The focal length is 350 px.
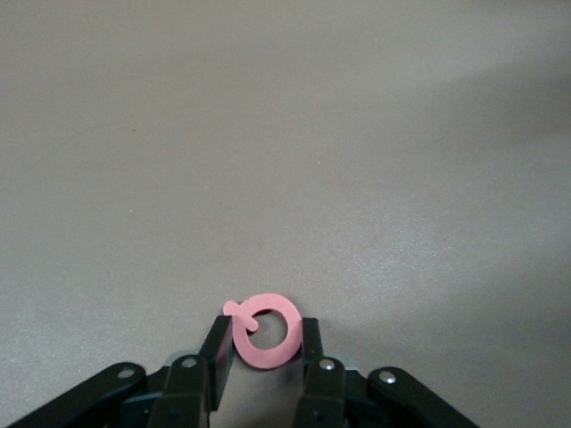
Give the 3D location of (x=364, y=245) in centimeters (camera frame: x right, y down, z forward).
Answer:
(3.8, 1.4, 17.5)

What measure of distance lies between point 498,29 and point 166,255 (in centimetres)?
25.4

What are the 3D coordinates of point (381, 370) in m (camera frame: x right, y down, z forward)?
(0.030, 0.050, 0.112)

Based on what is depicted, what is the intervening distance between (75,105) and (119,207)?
0.246 feet

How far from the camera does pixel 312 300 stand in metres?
0.164

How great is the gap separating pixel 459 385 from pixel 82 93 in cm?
25.5

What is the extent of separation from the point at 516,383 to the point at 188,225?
17.0cm

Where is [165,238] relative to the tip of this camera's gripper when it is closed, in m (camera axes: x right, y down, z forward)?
(-0.052, -0.052, 0.010)

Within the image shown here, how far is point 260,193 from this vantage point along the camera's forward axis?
0.184 metres

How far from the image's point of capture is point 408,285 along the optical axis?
16.8 cm

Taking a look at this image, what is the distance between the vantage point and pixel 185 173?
187 millimetres

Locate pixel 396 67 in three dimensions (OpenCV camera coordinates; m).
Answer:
(0.068, -0.095, 0.216)

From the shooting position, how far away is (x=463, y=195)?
18.5cm

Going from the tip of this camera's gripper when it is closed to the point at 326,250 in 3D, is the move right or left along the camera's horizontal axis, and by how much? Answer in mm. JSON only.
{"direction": "right", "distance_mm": 29}

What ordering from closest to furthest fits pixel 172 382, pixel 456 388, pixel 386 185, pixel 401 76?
pixel 172 382 < pixel 456 388 < pixel 386 185 < pixel 401 76

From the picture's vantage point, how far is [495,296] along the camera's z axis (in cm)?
16.7

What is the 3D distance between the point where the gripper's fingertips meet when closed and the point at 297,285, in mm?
33

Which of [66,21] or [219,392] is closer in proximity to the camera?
[219,392]

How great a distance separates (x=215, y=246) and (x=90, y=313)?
2.56 inches

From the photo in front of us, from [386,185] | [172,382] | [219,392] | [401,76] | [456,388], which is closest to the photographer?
[172,382]

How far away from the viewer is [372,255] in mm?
173

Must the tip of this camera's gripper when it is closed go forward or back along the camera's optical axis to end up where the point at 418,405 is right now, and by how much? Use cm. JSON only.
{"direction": "back", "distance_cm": 6.8}

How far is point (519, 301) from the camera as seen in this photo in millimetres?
166

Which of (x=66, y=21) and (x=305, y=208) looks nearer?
(x=305, y=208)

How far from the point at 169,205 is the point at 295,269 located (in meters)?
0.074

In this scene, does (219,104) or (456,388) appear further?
(219,104)

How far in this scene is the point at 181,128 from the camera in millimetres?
198
